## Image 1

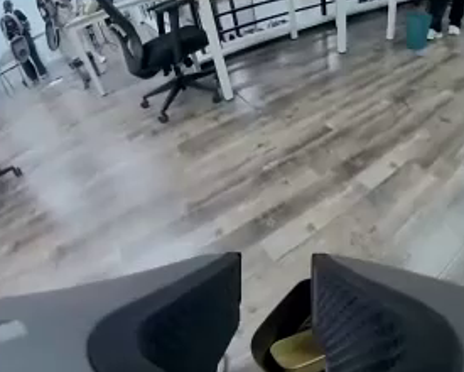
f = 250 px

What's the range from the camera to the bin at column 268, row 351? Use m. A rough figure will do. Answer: 0.57
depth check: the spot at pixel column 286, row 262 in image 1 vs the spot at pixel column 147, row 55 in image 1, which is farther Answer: spot at pixel column 147, row 55 in image 1
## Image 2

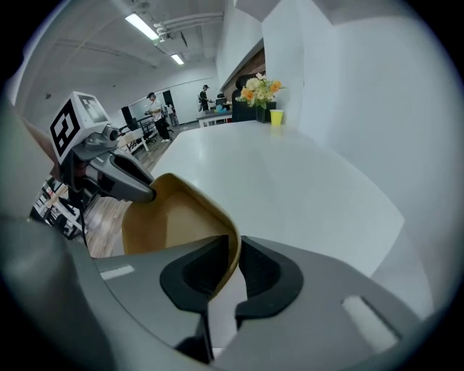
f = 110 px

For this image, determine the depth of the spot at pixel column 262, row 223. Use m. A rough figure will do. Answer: 0.15
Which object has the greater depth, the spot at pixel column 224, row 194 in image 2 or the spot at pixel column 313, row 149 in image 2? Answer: spot at pixel column 313, row 149 in image 2
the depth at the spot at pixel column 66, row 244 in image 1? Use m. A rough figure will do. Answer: 1.17
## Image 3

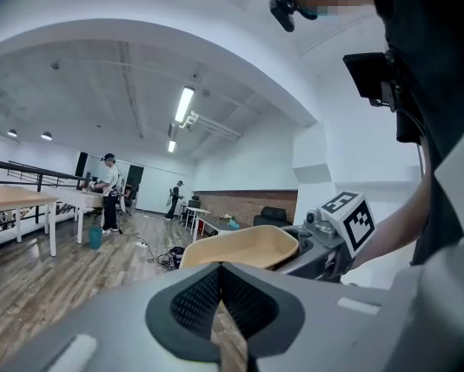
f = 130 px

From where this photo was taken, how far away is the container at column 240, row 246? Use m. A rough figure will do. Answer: 0.23
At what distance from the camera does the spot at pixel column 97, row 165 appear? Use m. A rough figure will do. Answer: 4.21
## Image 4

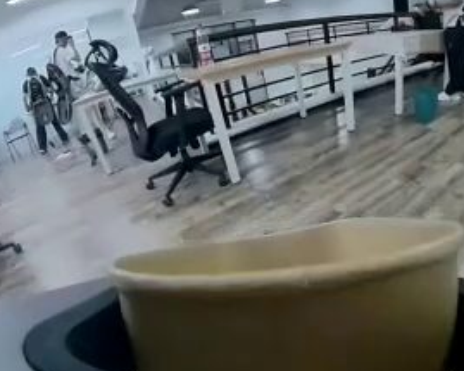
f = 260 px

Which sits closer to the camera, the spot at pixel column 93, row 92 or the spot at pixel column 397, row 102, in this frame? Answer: spot at pixel column 397, row 102
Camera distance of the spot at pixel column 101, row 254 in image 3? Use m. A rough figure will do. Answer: 1.17
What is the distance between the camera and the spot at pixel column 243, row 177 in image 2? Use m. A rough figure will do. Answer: 0.23
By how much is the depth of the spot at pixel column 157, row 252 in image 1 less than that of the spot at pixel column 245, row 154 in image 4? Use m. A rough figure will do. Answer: 1.14
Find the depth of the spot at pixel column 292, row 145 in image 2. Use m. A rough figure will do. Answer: 0.34
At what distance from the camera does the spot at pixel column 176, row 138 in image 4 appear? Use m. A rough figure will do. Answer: 1.68
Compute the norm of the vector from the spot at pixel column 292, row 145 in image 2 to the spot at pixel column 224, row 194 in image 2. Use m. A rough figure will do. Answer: 0.30
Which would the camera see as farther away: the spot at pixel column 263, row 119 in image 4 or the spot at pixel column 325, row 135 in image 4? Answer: spot at pixel column 263, row 119 in image 4
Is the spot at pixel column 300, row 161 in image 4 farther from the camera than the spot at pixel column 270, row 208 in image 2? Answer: Yes
